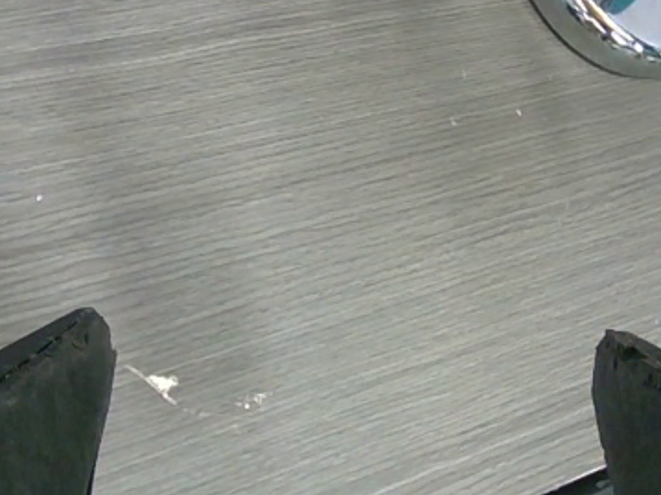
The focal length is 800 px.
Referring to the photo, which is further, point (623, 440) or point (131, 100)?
point (131, 100)

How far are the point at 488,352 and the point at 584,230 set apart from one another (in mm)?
77

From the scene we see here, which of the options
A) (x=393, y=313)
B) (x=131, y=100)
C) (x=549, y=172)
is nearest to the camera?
(x=131, y=100)

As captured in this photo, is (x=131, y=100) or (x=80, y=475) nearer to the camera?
(x=80, y=475)

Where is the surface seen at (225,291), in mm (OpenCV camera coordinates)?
(-41, 17, 319)

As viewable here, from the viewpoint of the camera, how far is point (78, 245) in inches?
11.88

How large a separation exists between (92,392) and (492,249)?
248 mm

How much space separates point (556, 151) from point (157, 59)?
0.186 metres

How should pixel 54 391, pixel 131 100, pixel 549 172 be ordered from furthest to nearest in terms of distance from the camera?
pixel 549 172 > pixel 131 100 > pixel 54 391

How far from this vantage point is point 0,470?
10.4 cm

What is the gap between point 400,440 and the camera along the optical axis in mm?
340

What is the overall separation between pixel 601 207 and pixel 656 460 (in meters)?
0.282

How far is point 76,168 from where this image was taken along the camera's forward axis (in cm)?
30.3

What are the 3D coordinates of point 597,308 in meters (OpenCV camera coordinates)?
(0.128, 0.029, 0.375)

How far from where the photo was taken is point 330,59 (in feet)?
1.105

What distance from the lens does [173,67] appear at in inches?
12.43

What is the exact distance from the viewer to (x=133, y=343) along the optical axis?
307 millimetres

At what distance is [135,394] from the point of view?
30.6 cm

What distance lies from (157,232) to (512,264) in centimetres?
15.9

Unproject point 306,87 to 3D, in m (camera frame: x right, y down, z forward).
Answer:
(-0.010, -0.067, 0.333)

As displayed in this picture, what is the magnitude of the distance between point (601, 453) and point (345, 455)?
0.129 meters

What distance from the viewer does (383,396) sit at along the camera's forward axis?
33.8 centimetres

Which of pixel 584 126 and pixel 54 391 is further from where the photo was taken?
pixel 584 126
